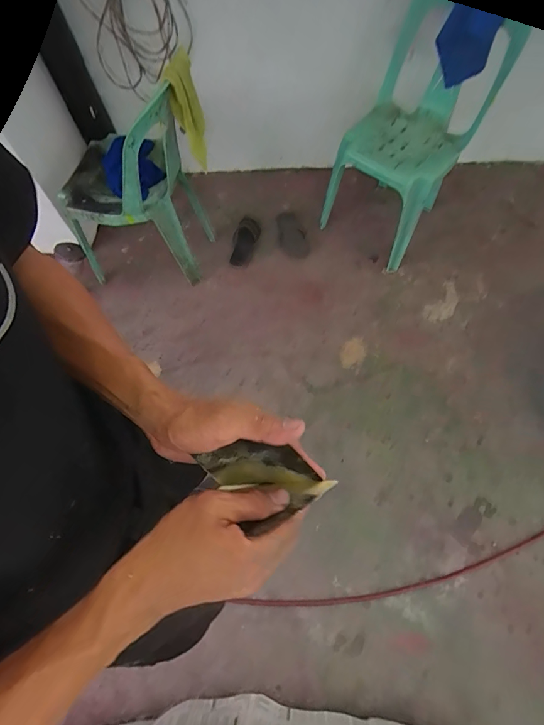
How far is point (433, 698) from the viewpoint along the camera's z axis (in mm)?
1048

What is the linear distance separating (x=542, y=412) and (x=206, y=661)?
137.4cm

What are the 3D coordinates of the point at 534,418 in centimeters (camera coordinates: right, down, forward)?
(94.5, 20.3, 136.9)

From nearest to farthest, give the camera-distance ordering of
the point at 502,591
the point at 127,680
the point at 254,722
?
the point at 254,722 < the point at 127,680 < the point at 502,591

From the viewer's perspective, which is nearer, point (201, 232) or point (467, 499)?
point (467, 499)

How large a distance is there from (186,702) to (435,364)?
1.353m

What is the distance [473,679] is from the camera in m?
1.067

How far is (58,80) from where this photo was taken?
1752mm

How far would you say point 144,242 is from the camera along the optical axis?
1825 mm

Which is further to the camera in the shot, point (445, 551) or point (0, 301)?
point (445, 551)

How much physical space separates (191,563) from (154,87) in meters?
2.140

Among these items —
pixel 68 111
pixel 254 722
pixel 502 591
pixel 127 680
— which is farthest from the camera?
pixel 68 111

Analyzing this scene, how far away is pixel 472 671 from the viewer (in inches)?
42.36

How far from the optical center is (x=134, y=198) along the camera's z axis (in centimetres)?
128.7

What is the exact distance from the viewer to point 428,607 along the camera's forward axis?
114.6 centimetres

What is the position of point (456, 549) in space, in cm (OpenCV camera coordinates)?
(58.2, 59.0, 120.0)

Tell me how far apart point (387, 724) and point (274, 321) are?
131.8 centimetres

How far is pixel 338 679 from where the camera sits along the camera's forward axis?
3.473 ft

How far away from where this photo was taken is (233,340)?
1668 mm

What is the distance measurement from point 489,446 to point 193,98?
1529 millimetres

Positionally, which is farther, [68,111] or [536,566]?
[68,111]

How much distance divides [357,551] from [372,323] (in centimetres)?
88.6

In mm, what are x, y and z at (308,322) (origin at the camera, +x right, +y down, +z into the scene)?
(149, -164, 1563)
